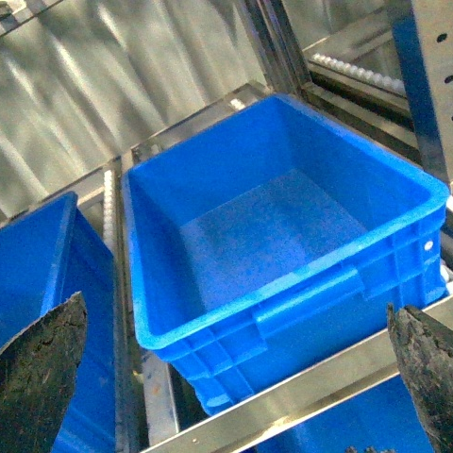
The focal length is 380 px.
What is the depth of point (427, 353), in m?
0.09
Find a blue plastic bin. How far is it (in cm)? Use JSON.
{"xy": [278, 230], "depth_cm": 65.9}
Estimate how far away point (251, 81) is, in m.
1.23
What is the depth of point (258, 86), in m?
1.18
